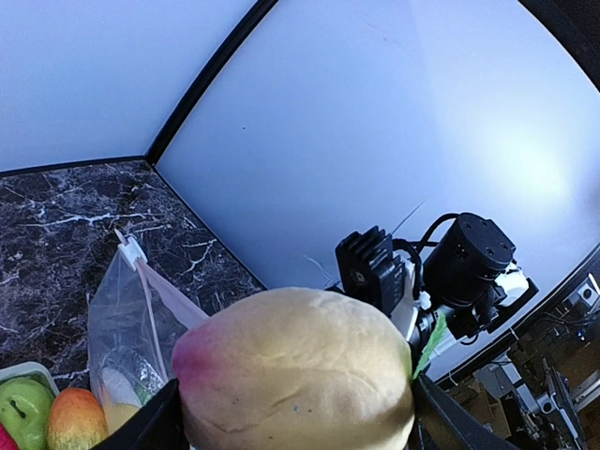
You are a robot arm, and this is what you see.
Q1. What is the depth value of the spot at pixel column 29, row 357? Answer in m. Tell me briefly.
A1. Its depth is about 0.280 meters.

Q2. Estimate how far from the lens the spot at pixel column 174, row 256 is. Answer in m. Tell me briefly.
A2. Depth: 0.617 meters.

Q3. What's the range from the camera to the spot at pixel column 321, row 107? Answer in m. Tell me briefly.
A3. Approximately 0.699 meters.

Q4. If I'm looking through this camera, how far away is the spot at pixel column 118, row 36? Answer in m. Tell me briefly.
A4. It's roughly 0.453 meters from the lens.

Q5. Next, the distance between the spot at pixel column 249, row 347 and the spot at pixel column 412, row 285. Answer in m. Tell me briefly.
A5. Close to 0.126 meters.

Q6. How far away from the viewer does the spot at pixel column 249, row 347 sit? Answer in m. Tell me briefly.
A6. The depth is 0.080 meters.

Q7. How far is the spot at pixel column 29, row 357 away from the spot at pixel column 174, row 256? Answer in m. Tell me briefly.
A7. About 0.362 meters, straight-line.

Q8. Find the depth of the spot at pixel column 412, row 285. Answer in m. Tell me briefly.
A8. About 0.177 meters from the camera.

